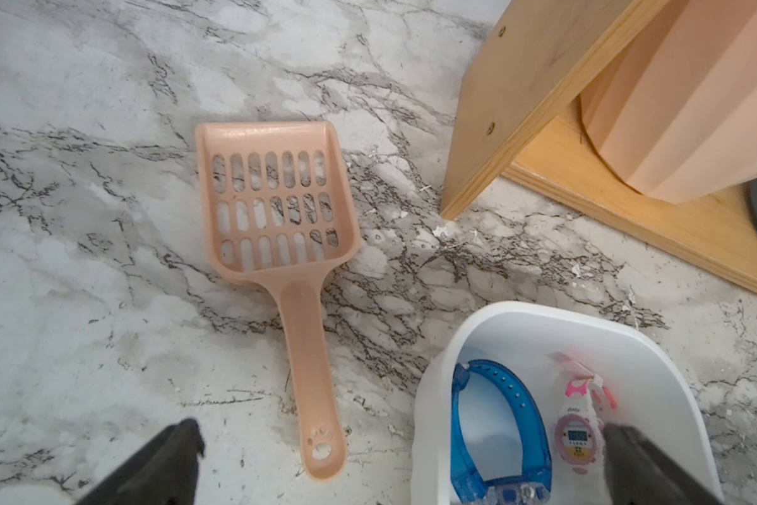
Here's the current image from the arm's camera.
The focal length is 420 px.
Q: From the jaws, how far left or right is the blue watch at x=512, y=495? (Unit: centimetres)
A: 5.7cm right
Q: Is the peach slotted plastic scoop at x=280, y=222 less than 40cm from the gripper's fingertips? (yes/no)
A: yes
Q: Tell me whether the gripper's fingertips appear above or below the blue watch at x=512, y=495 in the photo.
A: above
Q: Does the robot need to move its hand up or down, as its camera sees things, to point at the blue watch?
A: down
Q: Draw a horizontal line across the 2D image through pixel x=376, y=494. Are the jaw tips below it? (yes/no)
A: no
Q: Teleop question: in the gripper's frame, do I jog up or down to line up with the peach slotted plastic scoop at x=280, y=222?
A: down
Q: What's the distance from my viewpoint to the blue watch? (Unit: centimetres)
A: 21.2cm
